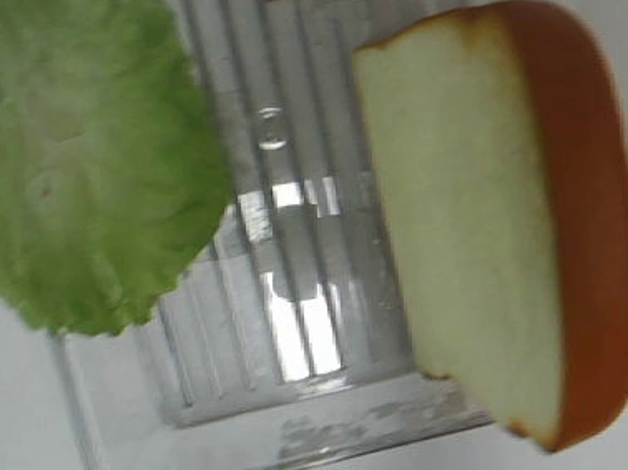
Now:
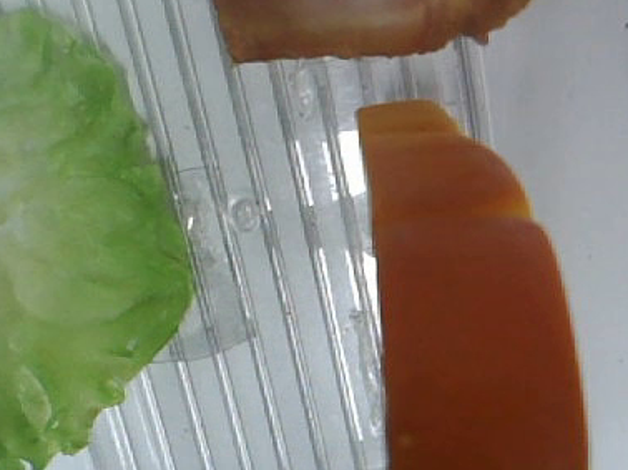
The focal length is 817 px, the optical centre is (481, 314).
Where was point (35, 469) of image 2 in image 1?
[112, 334]
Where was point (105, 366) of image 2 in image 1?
[160, 257]
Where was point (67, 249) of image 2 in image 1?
[130, 157]
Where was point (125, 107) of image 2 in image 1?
[175, 42]
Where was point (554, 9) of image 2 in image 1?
out of view
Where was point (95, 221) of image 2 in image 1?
[152, 135]
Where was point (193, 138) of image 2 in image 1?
[229, 67]
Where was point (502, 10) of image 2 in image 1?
out of view
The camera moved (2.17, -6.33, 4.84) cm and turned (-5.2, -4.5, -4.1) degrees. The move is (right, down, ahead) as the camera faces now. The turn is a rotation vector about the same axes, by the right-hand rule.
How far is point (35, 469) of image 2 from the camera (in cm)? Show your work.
Match in image 1: (112, 334)
Lens distortion: small
Without the rotation = (112, 334) rotated by (5.2, 4.5, 4.1) degrees = (188, 237)
Shift in y = 237 - 469 = -232 px
Pixels from centre = 237 - 314 = -77 px
Depth = (focal length × move down - pixels from centre × move ahead) / shift = (817 × (-6.33) - (-77) × 4.84) / (-232) = (-5171.61 - (-372.68)) / (-232) = -4798.93 / (-232) = 20.7 cm
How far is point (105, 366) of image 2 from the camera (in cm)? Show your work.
Match in image 1: (160, 257)
Lens distortion: small
Without the rotation = (160, 257) rotated by (5.2, 4.5, 4.1) degrees = (236, 164)
Shift in y = 164 - 366 = -202 px
Pixels from centre = 164 - 314 = -150 px
Depth = (focal length × move down - pixels from centre × move ahead) / shift = (817 × (-6.33) - (-150) × 4.84) / (-202) = (-5171.61 - (-726)) / (-202) = -4445.61 / (-202) = 22.0 cm
